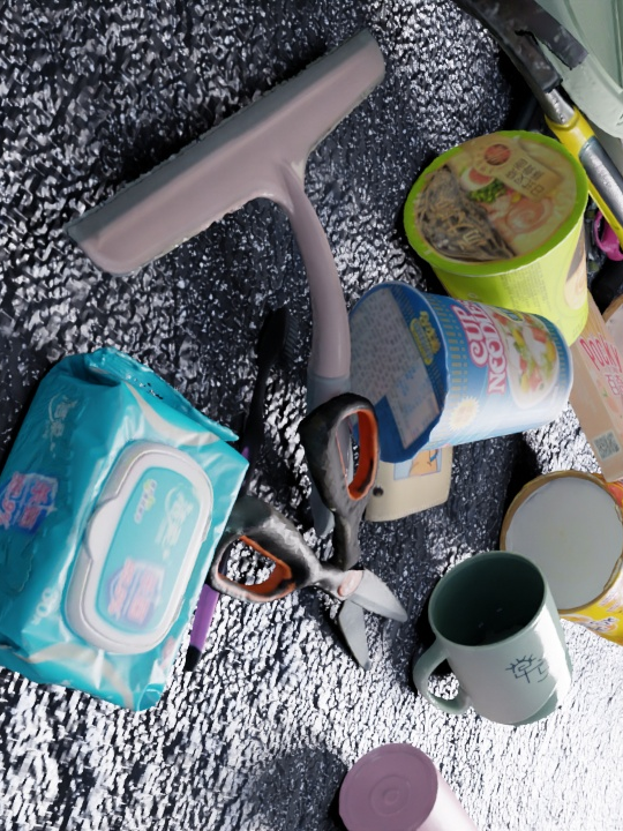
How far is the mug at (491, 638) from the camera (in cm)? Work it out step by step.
Edges: (493, 551), (493, 722)
Real size ≈ 12.0 cm
Size in pixels = 722 − 551 = 171 px
Focal length ≈ 1060 px
Depth = focal length × real size / size in pixels = 1060 × 12.0 / 171 = 74.4 cm
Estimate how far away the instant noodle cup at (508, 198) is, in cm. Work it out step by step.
Edges: (438, 156), (573, 342)
Real size ≈ 14.7 cm
Size in pixels = √((573 − 438)² + (342 − 156)²) = 230 px
Depth = focal length × real size / size in pixels = 1060 × 14.7 / 230 = 67.7 cm
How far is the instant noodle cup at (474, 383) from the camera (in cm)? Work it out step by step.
Edges: (351, 372), (572, 372)
Real size ≈ 12.5 cm
Size in pixels = 572 − 351 = 221 px
Depth = focal length × real size / size in pixels = 1060 × 12.5 / 221 = 60.0 cm
